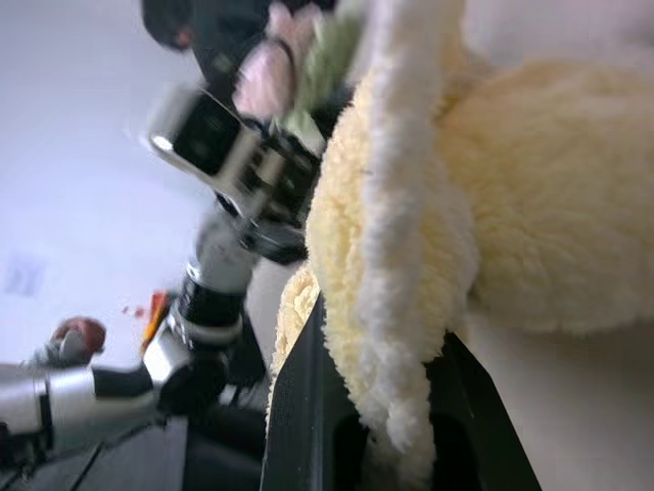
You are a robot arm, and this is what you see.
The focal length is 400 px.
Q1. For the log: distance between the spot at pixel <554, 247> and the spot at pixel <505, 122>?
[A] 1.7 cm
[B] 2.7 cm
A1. B

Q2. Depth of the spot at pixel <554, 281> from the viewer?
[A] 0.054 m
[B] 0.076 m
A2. B

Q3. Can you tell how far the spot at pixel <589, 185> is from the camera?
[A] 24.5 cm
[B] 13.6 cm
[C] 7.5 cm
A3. C

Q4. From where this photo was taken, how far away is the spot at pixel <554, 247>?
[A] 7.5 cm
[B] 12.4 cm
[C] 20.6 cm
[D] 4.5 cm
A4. A

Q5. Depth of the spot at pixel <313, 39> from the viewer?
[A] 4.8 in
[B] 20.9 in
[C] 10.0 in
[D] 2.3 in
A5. B

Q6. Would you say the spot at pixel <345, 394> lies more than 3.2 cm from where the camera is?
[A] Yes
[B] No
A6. A

